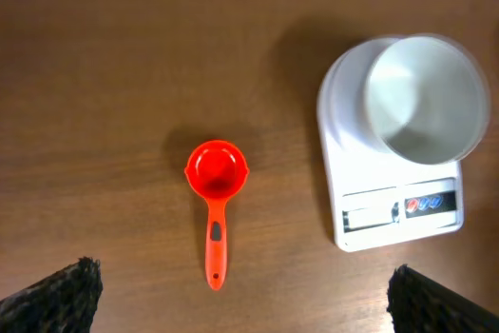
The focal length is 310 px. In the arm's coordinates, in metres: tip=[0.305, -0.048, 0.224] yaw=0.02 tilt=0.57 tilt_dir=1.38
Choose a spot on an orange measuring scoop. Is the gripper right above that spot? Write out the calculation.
Orange measuring scoop: at (217, 170)
Spot straight below the gripper: (219, 227)
Offset right in the picture ≈ -0.003 m
Offset up in the picture ≈ 0.057 m
Picture right, in the arm's axes = (cos(yaw), sin(yaw)) = (cos(0.02), sin(0.02)) = (1.000, 0.020)
Picture up, in the arm's axes = (-sin(yaw), cos(yaw)) = (-0.020, 1.000)
Move = offset right × picture right + offset up × picture up = -0.003 × (1.000, 0.020) + 0.057 × (-0.020, 1.000) = (-0.004, 0.057) m
Target = tip + move = (0.305, -0.048) + (-0.004, 0.057) = (0.301, 0.009) m
Length of the move = √((-0.004)² + 0.057²) = 0.057 m
Lined up (within 0.02 m)? 0.057 ≥ 0.02, so no
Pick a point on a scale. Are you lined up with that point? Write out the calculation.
Scale: at (396, 196)
Spot straight below the gripper: (219, 227)
Offset right in the picture ≈ 0.193 m
Offset up in the picture ≈ 0.033 m
Picture right, in the arm's axes = (cos(yaw), sin(yaw)) = (cos(0.02), sin(0.02)) = (1.000, 0.020)
Picture up, in the arm's axes = (-sin(yaw), cos(yaw)) = (-0.020, 1.000)
Move = offset right × picture right + offset up × picture up = 0.193 × (1.000, 0.020) + 0.033 × (-0.020, 1.000) = (0.192, 0.037) m
Target = tip + move = (0.305, -0.048) + (0.192, 0.037) = (0.497, -0.011) m
Length of the move = √(0.192² + 0.037²) = 0.196 m
Lined up (within 0.02 m)? 0.196 ≥ 0.02, so no
